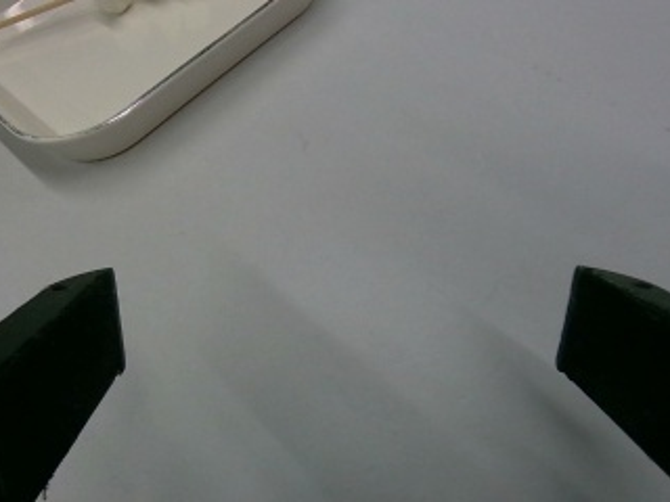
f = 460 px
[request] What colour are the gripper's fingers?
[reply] The gripper's fingers are black.
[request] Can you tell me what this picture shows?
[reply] Two dark gripper fingers are held apart over a plain pale surface, with part of a shallow cream tray holding a thin stick and a small pale object at the top left.
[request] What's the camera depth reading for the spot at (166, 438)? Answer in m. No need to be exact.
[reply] 0.11 metres
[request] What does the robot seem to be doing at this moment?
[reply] Hovering with its gripper open and empty
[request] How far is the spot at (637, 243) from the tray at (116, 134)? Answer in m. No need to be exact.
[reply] 0.16 metres
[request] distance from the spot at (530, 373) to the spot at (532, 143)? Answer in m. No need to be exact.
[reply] 0.07 metres
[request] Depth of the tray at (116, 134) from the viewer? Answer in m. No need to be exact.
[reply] 0.15 metres
